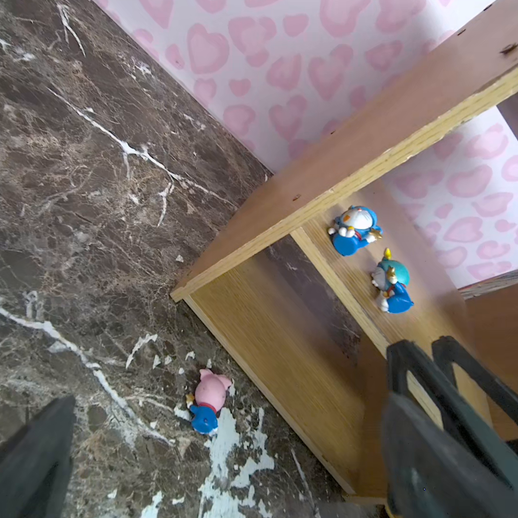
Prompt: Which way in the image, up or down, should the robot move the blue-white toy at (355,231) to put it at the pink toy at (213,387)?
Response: down

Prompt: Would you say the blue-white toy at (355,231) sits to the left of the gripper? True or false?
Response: false

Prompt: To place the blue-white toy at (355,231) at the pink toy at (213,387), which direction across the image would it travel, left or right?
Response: left

